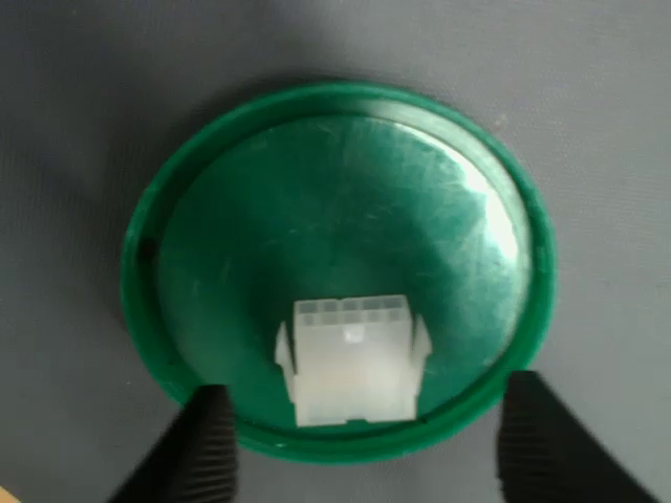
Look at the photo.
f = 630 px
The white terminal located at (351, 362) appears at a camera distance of 13 cm.
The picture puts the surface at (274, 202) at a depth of 13 cm.
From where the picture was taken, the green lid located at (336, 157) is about 12 cm away.
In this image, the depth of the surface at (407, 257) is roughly 13 cm.
